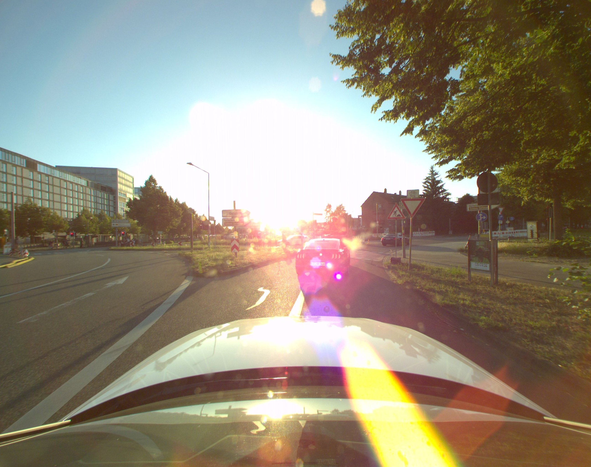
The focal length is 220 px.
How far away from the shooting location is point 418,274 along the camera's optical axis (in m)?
7.69

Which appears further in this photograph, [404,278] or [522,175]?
[522,175]

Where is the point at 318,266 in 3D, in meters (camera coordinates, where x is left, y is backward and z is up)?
(-0.62, -7.26, -1.11)

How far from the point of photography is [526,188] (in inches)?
435

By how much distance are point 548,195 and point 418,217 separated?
6152 centimetres

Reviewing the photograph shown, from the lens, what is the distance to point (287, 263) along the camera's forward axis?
1227cm

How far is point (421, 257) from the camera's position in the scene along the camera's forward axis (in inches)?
528

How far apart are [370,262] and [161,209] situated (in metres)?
48.4

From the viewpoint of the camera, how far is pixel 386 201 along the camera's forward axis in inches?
2402

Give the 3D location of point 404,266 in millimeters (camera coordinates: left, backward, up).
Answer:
(-4433, -9311, -1443)

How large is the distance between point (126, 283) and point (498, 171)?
11.9 meters

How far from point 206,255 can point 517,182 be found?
65.9 feet

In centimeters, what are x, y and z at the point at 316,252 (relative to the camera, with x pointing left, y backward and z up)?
(-56, -714, -66)

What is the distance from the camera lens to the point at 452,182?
6811 millimetres

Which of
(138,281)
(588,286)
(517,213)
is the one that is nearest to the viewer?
(588,286)

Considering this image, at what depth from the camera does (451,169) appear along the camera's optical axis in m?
6.50

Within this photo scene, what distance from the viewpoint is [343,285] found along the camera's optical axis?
22.4 ft

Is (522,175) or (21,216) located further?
(21,216)

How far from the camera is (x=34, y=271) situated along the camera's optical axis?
1106cm

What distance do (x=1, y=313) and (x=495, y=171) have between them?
12.1 metres

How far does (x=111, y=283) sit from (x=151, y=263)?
662 centimetres

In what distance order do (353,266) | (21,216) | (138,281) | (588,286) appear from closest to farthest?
(588,286)
(138,281)
(353,266)
(21,216)
